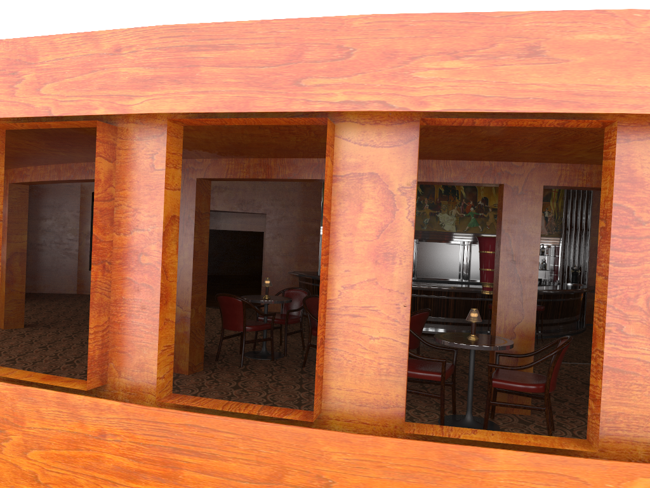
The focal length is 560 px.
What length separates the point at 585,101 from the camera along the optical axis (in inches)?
93.7

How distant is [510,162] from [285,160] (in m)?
2.09

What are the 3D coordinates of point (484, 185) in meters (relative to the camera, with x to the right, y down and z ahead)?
(1.48, -0.61, 5.20)

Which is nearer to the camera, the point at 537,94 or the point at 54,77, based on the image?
the point at 537,94

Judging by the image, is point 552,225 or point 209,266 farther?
point 209,266

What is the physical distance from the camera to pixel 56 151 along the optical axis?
5.78 meters

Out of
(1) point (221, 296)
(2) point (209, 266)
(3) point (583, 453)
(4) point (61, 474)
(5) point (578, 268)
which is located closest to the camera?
(3) point (583, 453)

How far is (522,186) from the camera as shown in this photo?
16.4ft

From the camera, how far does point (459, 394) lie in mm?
5633

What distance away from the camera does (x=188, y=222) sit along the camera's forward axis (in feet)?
19.3

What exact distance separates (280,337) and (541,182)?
4.08m

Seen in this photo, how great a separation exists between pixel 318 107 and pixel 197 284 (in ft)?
12.3

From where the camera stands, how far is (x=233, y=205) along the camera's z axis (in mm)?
13683

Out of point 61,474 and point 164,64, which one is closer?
point 164,64

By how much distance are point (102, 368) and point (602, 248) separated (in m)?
2.63

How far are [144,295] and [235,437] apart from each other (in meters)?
0.94

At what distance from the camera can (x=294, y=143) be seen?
15.1ft

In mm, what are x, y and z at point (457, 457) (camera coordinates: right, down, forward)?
(588, 908, 2490)

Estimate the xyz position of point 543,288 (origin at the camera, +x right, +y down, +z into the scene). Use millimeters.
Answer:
(4755, 792, 12275)

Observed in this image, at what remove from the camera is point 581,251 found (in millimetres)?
14380

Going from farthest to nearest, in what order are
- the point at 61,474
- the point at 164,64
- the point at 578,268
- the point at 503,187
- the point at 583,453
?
the point at 578,268 → the point at 503,187 → the point at 61,474 → the point at 164,64 → the point at 583,453

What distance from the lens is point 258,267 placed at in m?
27.8

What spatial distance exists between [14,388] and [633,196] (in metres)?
3.31
